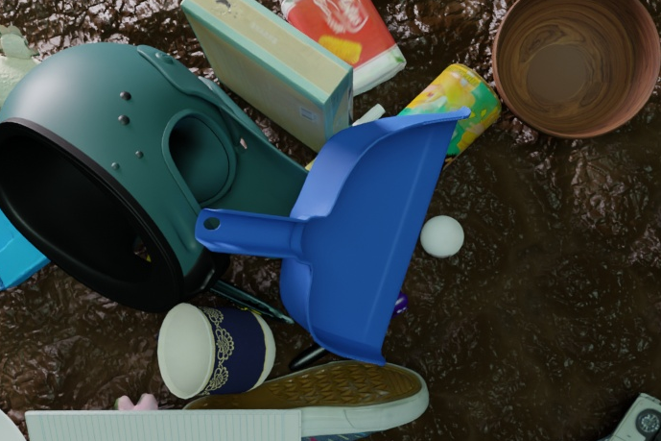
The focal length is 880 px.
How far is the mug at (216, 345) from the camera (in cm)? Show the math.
Endpoints: (156, 351), (275, 351)
Physical size ≈ 11.3 cm
Size in pixels = 275 - 156 = 119 px
Distance from the camera = focal length · physical size / size in pixels = 880 · 11.3 / 119 = 83.6 cm
